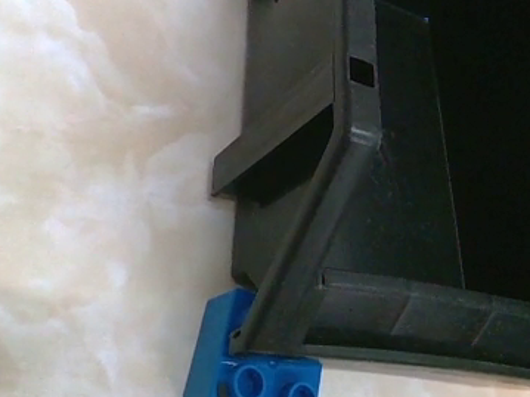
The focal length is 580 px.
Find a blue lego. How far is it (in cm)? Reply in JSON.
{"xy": [257, 393], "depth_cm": 14.7}
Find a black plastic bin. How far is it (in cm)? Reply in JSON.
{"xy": [434, 170], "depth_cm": 24.7}
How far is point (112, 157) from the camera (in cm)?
18.0
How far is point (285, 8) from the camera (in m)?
0.198
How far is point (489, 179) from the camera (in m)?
0.232
